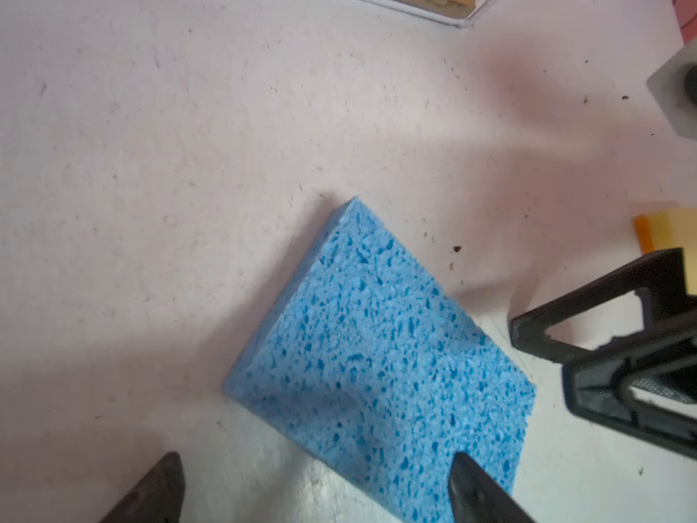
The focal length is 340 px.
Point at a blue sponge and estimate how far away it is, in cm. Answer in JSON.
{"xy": [367, 369], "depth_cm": 11.6}
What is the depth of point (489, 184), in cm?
18.9
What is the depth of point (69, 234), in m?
0.094
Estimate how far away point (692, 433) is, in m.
0.093
